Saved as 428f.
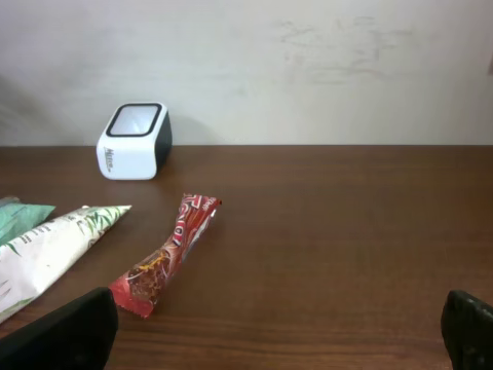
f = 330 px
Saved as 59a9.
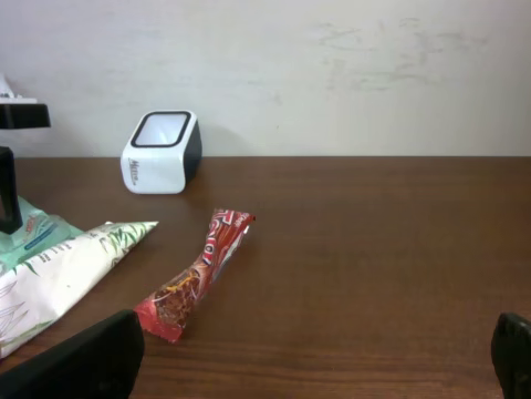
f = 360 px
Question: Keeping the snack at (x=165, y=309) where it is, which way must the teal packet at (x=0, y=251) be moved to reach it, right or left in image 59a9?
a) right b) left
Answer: a) right

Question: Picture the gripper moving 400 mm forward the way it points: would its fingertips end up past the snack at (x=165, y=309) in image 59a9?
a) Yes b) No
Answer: a) Yes

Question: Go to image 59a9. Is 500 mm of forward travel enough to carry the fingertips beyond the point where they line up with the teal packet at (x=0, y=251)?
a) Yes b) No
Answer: a) Yes

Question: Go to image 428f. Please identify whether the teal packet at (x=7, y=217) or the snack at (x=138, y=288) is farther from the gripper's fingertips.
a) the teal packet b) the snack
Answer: a) the teal packet

